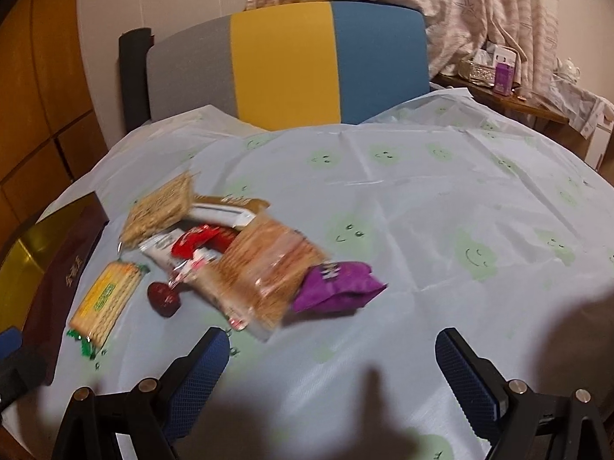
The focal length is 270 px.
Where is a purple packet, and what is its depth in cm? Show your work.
Location: (337, 288)
Opposite edges: (299, 290), (386, 285)
Size in pixels = sqrt((386 - 299)^2 + (290 - 285)^2) = 87 px
True size ≈ 5.3 cm
Distance from the camera = focal length * true size / size in pixels = 270 * 5.3 / 87 = 16.4 cm
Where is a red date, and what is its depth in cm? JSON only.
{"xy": [163, 296], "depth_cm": 18.4}
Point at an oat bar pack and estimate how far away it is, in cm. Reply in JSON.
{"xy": [161, 206], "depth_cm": 24.0}
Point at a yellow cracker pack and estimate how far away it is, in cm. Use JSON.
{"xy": [106, 296], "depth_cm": 17.6}
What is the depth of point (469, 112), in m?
0.662
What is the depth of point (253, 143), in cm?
41.0
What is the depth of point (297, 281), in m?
0.187
